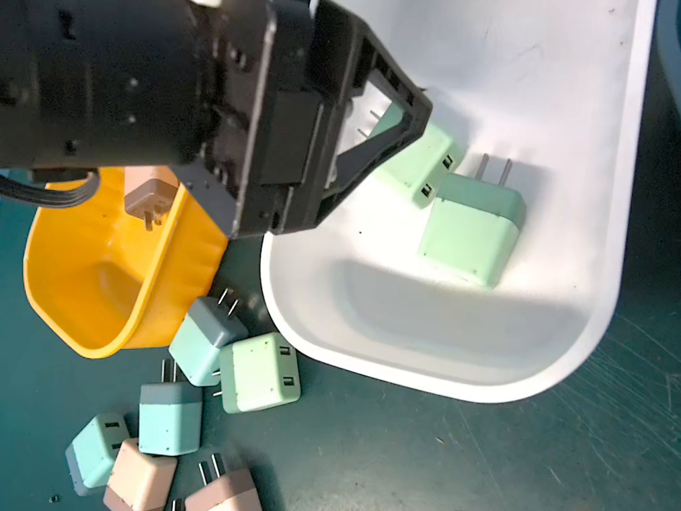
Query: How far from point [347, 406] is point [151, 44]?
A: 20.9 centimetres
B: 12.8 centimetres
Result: A
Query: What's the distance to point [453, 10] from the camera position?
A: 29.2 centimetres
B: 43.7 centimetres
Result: A
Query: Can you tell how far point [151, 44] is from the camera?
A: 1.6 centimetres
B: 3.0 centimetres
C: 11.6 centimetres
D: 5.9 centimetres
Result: C
